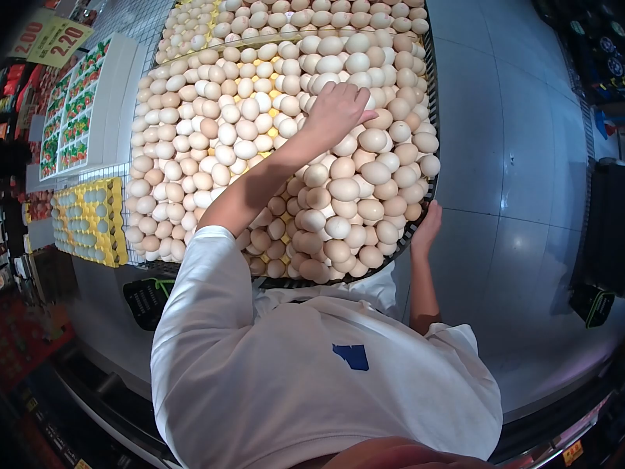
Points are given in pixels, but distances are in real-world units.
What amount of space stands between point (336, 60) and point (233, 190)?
0.30 meters

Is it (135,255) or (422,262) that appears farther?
(135,255)

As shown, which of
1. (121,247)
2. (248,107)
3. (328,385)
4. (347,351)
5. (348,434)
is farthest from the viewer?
(121,247)

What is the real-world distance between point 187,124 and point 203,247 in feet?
1.24

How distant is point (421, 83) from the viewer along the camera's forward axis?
42.1cm

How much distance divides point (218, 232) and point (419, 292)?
1.255ft

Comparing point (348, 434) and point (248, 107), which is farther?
point (248, 107)

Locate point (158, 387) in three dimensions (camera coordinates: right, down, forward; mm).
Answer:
(-135, 129, 142)

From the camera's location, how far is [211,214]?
35.2cm

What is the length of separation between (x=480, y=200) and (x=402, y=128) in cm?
119.3

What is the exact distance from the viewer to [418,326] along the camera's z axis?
1.353 feet

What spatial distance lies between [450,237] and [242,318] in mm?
1529

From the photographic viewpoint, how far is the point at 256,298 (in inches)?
21.50

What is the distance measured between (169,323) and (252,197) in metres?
0.22

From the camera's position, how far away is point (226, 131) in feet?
1.57

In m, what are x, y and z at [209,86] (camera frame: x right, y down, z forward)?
(-0.240, -0.341, 0.440)

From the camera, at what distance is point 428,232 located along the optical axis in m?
0.43

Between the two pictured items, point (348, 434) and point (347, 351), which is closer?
point (348, 434)

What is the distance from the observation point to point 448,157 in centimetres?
114.4

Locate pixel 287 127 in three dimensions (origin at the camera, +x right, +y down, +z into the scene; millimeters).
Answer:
(-53, -222, 461)

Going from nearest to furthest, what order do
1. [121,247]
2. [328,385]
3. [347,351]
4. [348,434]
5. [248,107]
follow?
[348,434] < [328,385] < [347,351] < [248,107] < [121,247]

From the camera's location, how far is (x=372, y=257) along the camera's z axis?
480mm

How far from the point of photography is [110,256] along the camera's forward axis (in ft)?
1.82
